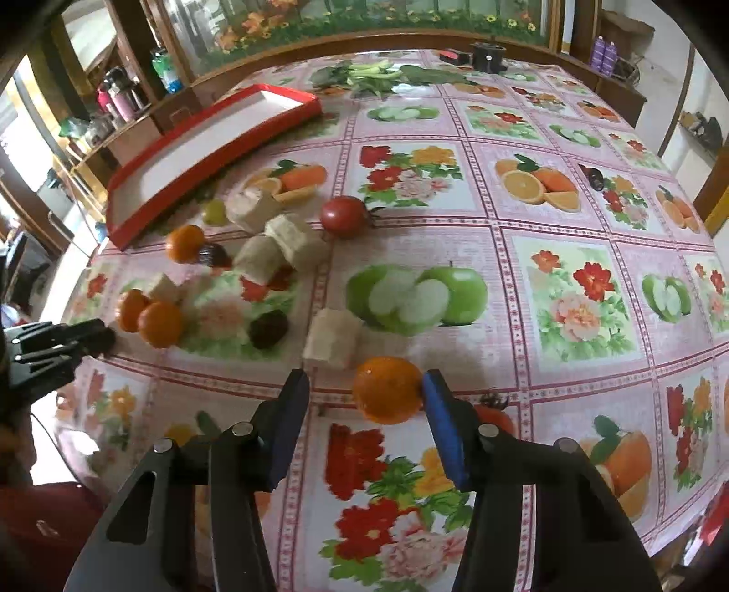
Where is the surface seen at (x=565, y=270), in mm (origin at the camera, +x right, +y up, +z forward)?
(143, 23, 159)

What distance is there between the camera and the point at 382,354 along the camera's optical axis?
151 millimetres

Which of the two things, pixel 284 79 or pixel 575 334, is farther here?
pixel 284 79

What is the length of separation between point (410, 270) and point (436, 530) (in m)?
0.151

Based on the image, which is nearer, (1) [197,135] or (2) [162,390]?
(2) [162,390]

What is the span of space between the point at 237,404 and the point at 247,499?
107 millimetres

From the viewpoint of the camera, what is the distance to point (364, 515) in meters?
0.107

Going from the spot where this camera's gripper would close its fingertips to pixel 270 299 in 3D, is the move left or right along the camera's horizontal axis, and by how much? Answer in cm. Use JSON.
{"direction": "left", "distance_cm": 6.2}

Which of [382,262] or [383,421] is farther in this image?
[382,262]

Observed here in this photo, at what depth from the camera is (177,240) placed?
0.182m

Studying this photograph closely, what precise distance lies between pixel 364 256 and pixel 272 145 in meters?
0.205

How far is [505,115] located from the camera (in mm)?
263

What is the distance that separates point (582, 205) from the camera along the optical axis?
0.604ft

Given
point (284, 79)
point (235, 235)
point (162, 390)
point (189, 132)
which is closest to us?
point (162, 390)

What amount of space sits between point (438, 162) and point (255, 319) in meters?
0.200

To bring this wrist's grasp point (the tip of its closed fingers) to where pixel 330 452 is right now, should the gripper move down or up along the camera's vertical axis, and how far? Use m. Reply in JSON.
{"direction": "down", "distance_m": 0.039}

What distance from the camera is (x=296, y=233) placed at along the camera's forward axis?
16.5 centimetres

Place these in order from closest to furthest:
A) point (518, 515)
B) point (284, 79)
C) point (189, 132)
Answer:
point (518, 515) → point (189, 132) → point (284, 79)

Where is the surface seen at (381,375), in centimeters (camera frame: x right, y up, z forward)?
(0.8, -3.1, 11.8)

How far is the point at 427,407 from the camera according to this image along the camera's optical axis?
10.6 cm

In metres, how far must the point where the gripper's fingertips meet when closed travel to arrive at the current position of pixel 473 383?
0.059

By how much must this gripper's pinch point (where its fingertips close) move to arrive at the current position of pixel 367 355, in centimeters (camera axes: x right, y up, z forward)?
(0.2, 0.8, 2.3)

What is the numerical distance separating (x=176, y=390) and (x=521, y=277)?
0.793ft

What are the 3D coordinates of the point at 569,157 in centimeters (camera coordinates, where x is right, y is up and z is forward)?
(23.2, 16.4, 21.7)

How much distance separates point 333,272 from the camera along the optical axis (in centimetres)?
18.1

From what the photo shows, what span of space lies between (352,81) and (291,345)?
34.4 centimetres

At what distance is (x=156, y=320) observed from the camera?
151mm
